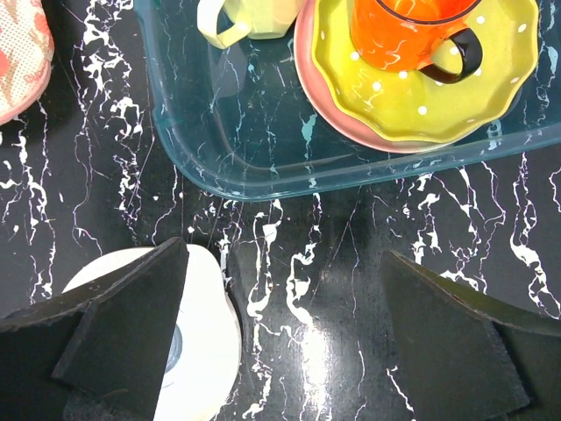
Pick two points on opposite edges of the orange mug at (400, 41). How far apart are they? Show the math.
True span ~ 10.4 cm
Opposite edges: (352, 41), (479, 41)
Span in the image = 479 - 352 = 127 px
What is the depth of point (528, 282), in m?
0.324
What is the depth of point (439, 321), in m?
0.099
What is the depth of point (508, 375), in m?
0.069
